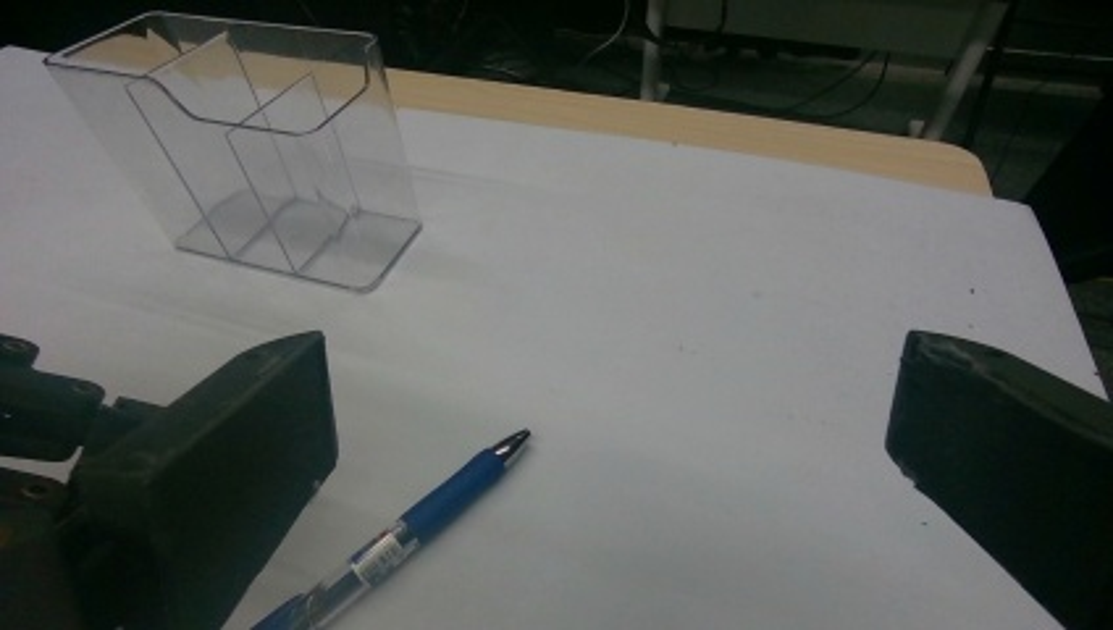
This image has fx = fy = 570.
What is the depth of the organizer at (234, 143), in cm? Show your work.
Actual size ≈ 13.4 cm
Opposite edges: (96, 134), (404, 166)
Size in pixels = √((404 − 96)² + (166 − 134)²) = 310 px
Depth = focal length × actual size ÷ size in pixels = 570 × 13.4 ÷ 310 = 24.6 cm
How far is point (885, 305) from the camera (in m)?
0.262
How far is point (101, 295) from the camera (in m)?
0.284
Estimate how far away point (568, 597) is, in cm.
18.0
